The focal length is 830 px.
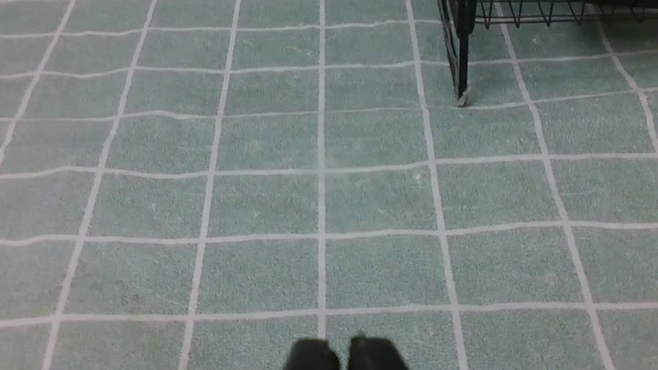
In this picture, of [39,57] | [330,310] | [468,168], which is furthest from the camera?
[39,57]

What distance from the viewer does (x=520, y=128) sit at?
377 mm

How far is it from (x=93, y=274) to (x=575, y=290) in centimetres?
18.2

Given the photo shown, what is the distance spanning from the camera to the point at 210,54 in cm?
43.6

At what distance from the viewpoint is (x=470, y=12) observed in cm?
35.9

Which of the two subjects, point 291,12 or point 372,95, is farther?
point 291,12

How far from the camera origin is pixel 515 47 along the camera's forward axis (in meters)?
0.428

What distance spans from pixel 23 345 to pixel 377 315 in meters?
0.127

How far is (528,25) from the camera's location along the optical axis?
44.4cm

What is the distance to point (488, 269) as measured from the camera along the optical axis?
0.314 meters

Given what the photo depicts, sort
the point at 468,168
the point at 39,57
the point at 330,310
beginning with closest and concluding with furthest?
the point at 330,310 → the point at 468,168 → the point at 39,57

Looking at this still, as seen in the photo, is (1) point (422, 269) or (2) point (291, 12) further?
(2) point (291, 12)

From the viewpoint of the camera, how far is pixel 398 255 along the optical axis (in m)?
0.321

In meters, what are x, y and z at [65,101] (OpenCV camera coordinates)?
(-0.130, -0.041, 0.408)

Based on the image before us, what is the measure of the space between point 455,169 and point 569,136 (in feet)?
0.185

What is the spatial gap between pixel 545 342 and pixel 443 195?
0.271ft

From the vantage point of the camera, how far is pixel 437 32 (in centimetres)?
44.3

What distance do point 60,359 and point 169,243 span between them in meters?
0.064

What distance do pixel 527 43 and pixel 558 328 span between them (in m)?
0.187

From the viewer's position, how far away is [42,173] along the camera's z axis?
367mm

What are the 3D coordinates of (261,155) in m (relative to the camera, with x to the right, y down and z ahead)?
(-0.030, -0.013, 0.371)

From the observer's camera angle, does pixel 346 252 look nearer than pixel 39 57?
Yes

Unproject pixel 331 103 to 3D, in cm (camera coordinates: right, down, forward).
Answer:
(0.1, -4.0, 39.9)
